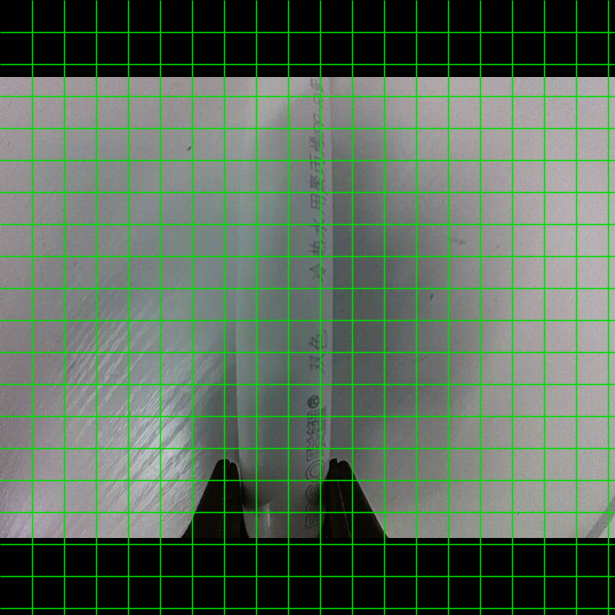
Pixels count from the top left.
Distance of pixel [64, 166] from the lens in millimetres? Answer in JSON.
{"estimate_mm": 95}
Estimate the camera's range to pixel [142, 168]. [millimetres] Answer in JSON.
{"estimate_mm": 98}
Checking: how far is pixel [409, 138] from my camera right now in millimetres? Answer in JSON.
{"estimate_mm": 108}
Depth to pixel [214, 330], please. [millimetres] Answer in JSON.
{"estimate_mm": 101}
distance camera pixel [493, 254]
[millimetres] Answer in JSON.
{"estimate_mm": 111}
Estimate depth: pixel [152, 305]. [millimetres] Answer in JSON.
{"estimate_mm": 99}
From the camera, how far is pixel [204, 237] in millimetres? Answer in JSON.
{"estimate_mm": 100}
